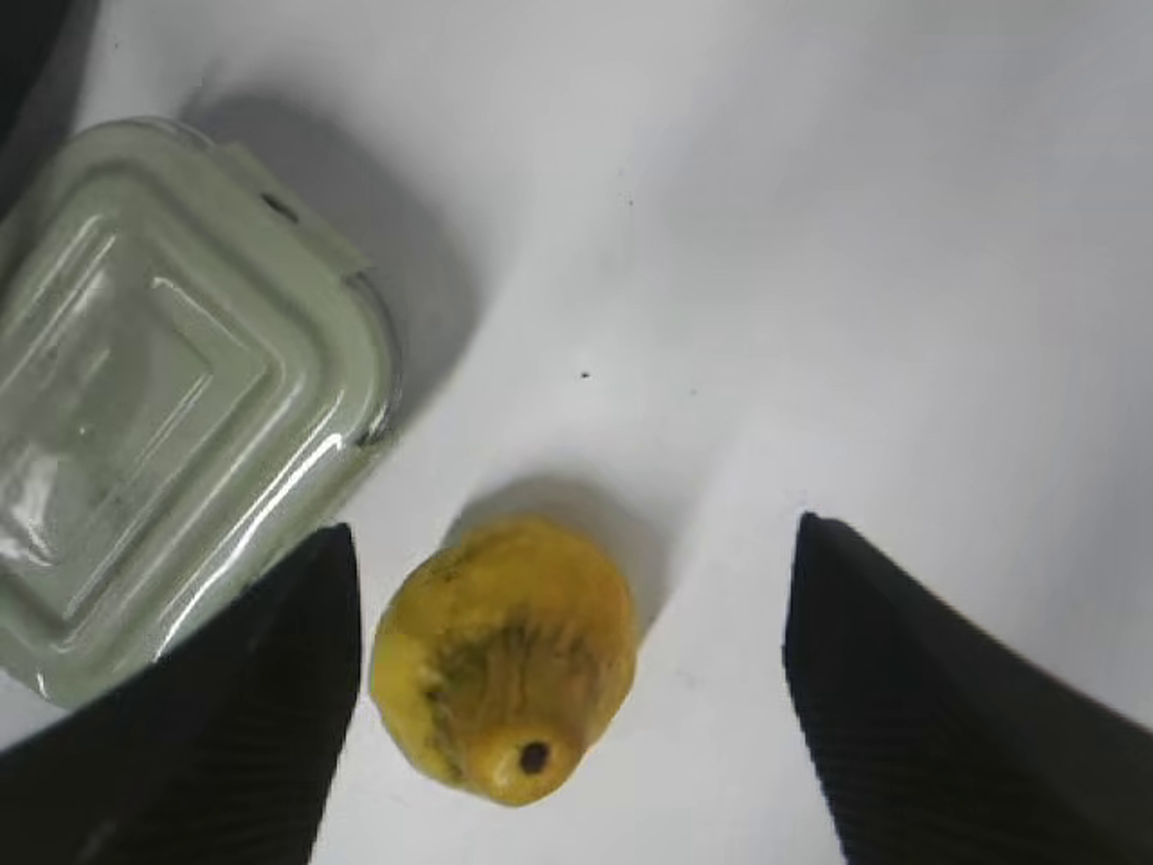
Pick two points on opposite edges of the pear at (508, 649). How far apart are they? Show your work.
Real span ≈ 7.5 cm
Endpoints: (425, 775), (586, 533)
Span in pixels = sqrt((586 - 425)^2 + (775 - 533)^2) = 291 px
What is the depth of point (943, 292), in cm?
24.4
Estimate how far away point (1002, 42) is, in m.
0.237
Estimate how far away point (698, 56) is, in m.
0.248
